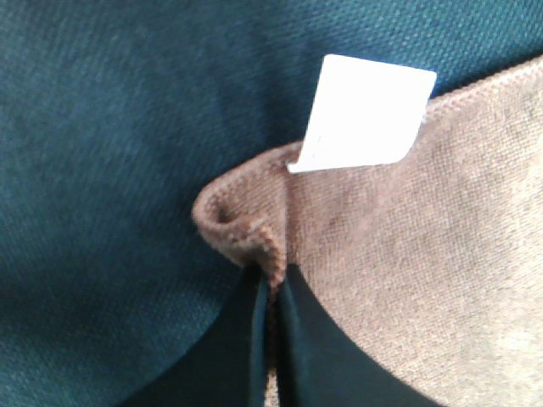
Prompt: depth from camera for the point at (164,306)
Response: The range from the camera to the point at (164,306) is 12.0 cm.

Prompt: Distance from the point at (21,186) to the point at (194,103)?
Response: Measured point to point, the point at (194,103) and the point at (21,186) are 4.9 cm apart.

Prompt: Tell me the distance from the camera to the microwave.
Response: I'd need a view that shows the microwave, and this one doesn't.

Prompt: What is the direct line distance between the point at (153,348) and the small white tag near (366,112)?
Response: The straight-line distance between the point at (153,348) and the small white tag near (366,112) is 9.0 cm.

